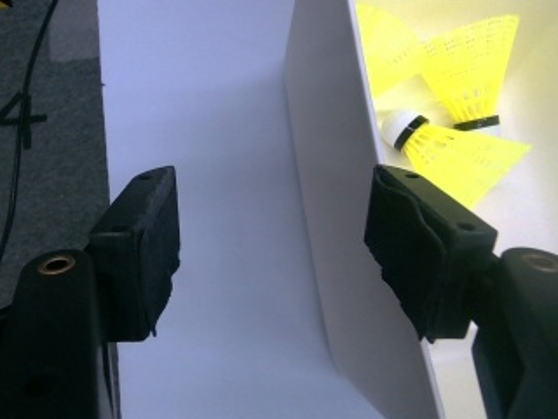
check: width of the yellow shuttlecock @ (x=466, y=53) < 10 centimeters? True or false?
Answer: true
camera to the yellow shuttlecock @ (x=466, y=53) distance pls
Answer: approx. 23.4 centimeters
